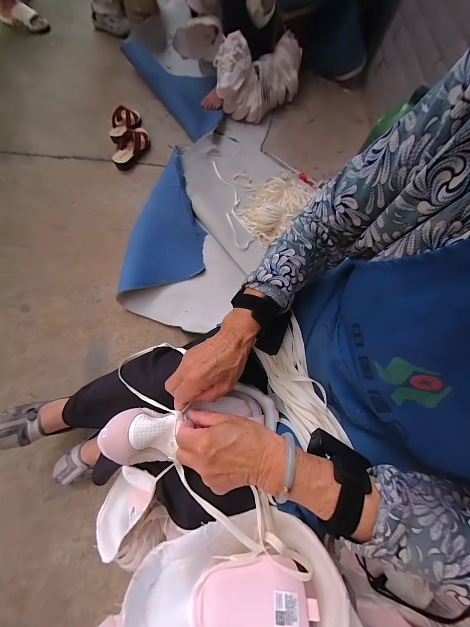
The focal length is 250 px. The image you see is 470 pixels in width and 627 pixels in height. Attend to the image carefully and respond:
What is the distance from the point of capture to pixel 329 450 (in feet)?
0.98

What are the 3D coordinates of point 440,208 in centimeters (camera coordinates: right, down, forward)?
(17.5, -8.9, 21.2)

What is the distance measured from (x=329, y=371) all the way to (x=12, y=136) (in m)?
1.55

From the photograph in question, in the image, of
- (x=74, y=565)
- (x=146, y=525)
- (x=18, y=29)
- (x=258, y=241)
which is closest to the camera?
(x=146, y=525)

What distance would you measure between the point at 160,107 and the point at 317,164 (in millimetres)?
865

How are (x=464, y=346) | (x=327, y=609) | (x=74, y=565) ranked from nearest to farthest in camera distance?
(x=464, y=346) → (x=327, y=609) → (x=74, y=565)

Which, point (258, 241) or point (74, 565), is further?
point (258, 241)

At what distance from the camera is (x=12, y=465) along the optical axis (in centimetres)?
62.7

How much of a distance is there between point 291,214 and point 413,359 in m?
0.78

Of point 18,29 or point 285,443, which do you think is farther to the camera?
point 18,29

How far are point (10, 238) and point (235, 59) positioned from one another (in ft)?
3.75

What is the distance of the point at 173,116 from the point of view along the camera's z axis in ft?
4.30

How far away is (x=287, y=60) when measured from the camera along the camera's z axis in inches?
46.05

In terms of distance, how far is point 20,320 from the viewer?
0.76 meters

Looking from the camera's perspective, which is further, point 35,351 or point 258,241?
point 258,241

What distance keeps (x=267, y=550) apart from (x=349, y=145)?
1.53m

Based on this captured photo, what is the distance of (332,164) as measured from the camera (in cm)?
115.5

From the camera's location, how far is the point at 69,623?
528mm

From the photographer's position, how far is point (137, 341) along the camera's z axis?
2.544 feet

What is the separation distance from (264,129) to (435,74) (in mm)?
663

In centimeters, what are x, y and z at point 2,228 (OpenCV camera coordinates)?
(-83.6, -30.8, 89.8)

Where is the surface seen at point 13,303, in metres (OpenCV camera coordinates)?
(-0.704, -0.030, 0.791)

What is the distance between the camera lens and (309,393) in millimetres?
381
